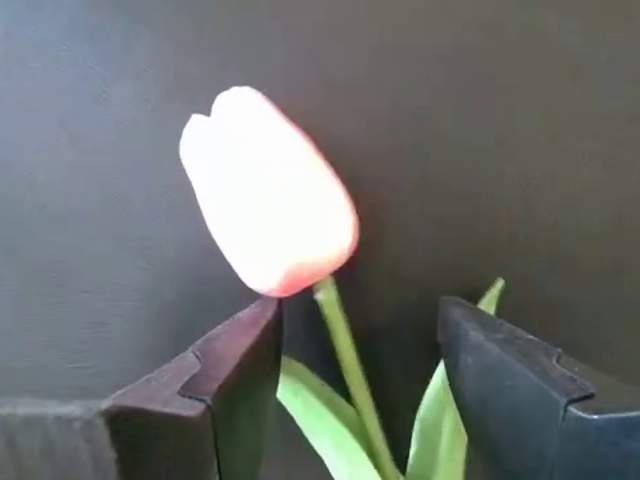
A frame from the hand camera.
Say the depth of the pale pink artificial tulip at [272, 194].
(a) 19.5 centimetres
(b) 9.3 centimetres
(b) 9.3 centimetres
Distance from the surface at [292, 364] to the pale pink artificial tulip at [272, 194]?
(a) 1.8 centimetres
(b) 1.2 centimetres
(c) 4.4 centimetres
(d) 2.8 centimetres
(c) 4.4 centimetres
Could you check if the surface at [292, 364] is closer to the camera than 6 centimetres?
(a) No
(b) Yes
(a) No
